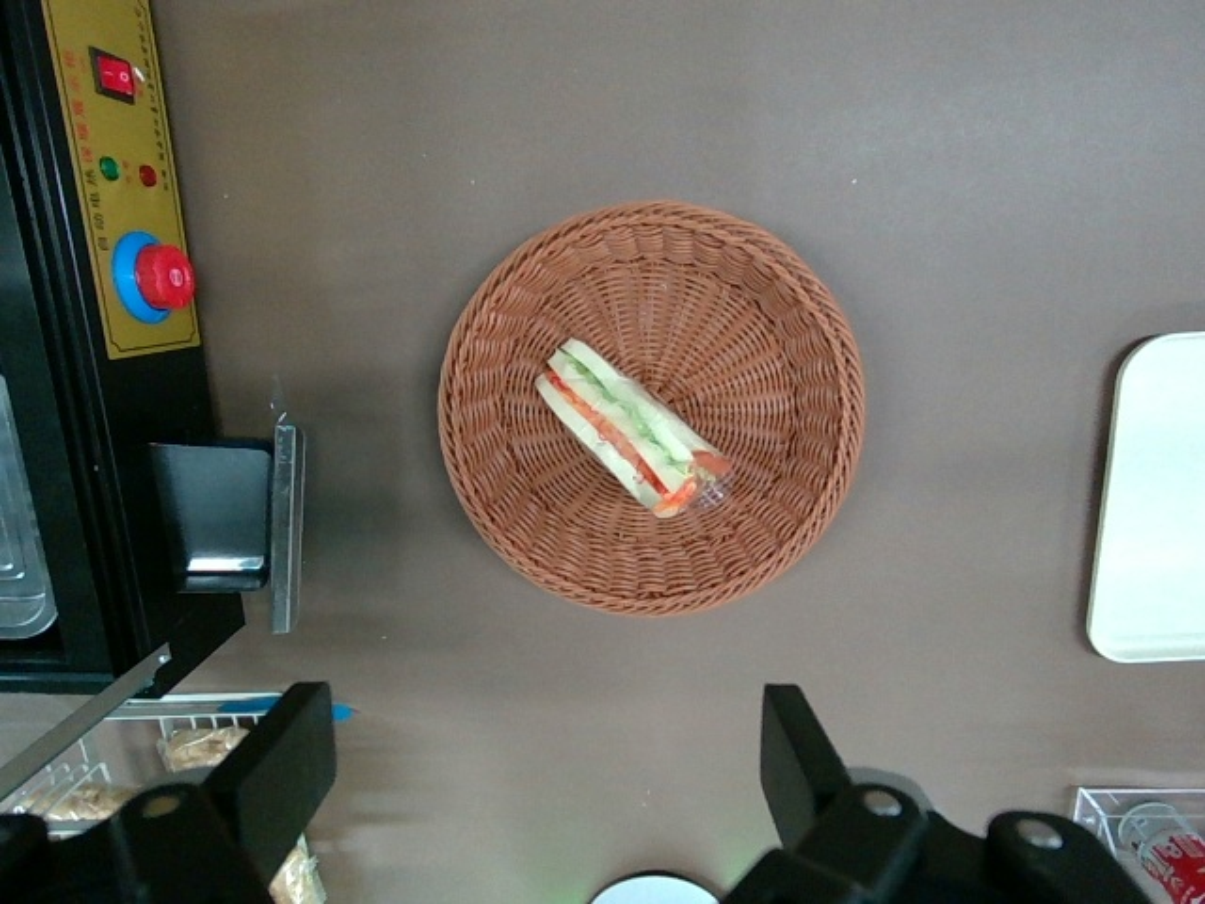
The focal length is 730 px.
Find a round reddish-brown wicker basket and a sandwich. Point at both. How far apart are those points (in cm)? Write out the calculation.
Round reddish-brown wicker basket: at (754, 283), depth ≈ 49.9 cm
Sandwich: at (631, 430), depth ≈ 46.3 cm
Offset in the image plane ≈ 13.3 cm
Depth offset = 49.9 − 46.3 = 3.6 cm
Total distance = √(offset in the image plane² + depth offset²) = √(13.3² + 3.6²) = 13.8 cm
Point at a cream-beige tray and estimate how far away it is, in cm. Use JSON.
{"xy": [1153, 498], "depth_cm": 55.3}
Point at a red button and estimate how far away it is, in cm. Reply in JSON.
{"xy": [160, 277], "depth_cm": 46.4}
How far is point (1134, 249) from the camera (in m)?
0.506
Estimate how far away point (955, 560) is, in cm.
58.0
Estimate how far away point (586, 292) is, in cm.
52.1
